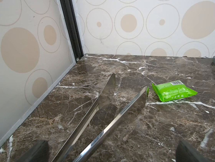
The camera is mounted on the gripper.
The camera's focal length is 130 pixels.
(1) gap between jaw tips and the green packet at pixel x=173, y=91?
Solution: 8.8 in
